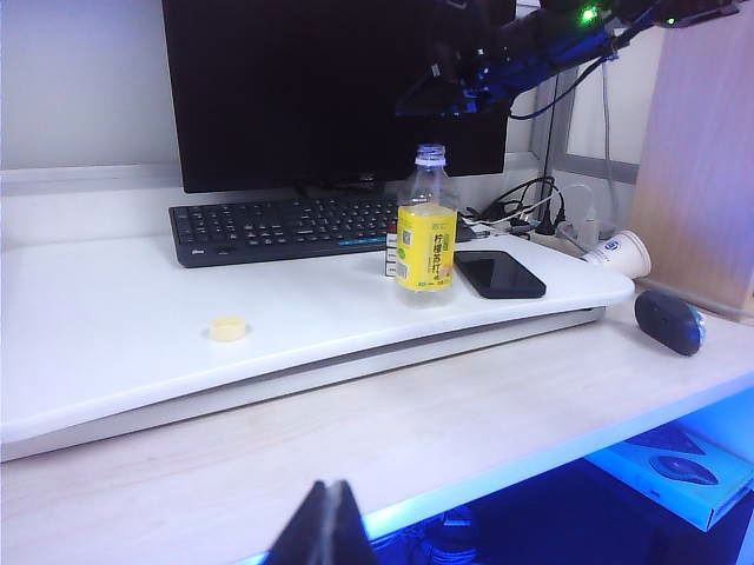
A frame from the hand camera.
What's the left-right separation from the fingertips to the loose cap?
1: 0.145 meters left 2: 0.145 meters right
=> 1
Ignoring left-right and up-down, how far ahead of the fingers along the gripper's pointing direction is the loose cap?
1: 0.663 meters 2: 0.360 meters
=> 2
